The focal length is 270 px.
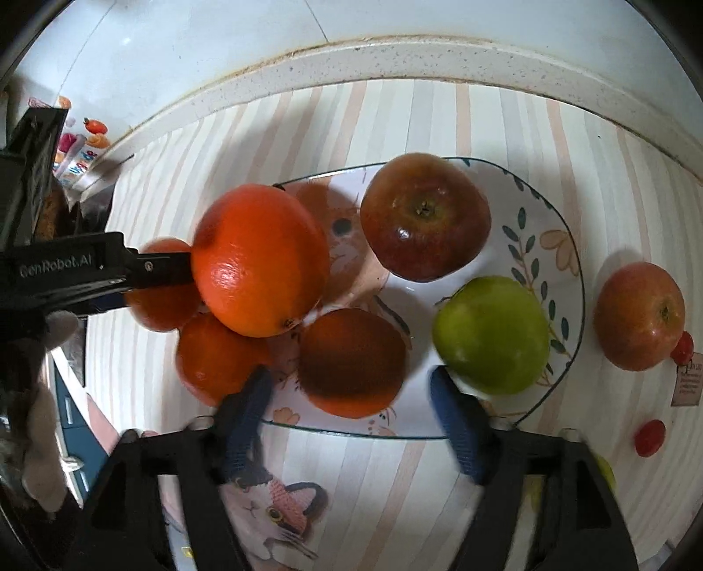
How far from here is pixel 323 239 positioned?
13.8 centimetres

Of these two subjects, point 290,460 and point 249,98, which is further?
point 249,98

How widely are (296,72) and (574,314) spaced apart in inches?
12.03

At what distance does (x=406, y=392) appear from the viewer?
0.488 feet

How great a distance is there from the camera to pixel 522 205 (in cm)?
13.0

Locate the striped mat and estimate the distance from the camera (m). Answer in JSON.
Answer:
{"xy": [396, 119], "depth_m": 0.185}

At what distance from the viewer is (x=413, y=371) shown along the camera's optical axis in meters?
0.152

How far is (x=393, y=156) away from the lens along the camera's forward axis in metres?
0.182

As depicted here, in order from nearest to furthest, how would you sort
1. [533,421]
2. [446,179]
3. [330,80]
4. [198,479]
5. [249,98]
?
[198,479] < [446,179] < [533,421] < [330,80] < [249,98]

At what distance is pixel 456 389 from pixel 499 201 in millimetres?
115

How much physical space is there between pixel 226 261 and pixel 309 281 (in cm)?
4.0

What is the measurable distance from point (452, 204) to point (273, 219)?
0.259ft

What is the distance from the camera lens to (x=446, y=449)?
5.75 inches

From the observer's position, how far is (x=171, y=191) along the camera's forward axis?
0.860 feet

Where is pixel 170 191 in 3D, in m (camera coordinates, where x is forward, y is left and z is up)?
(0.263, 0.221, 0.132)

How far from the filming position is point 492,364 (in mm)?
99

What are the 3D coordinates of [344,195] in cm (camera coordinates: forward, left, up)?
(16.8, 0.4, 6.7)

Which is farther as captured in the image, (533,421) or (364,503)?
(364,503)
